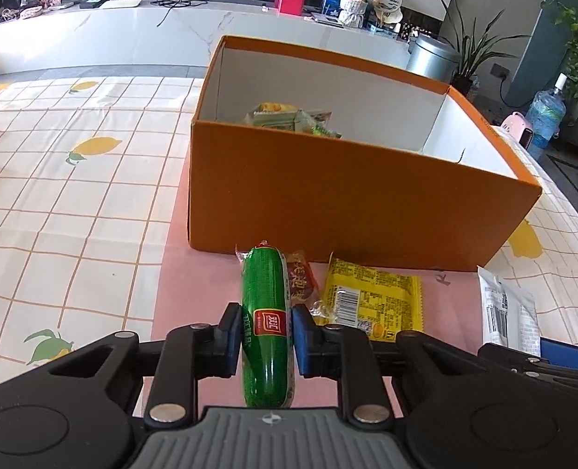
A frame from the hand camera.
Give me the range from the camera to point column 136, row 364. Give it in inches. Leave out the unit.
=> 3.4
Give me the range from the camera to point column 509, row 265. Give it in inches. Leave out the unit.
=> 13.5
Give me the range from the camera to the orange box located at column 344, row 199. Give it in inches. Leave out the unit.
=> 9.4
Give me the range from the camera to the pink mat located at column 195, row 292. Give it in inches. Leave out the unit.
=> 9.7
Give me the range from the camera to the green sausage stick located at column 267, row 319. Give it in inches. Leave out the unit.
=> 5.5
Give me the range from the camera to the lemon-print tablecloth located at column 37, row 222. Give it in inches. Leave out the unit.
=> 9.9
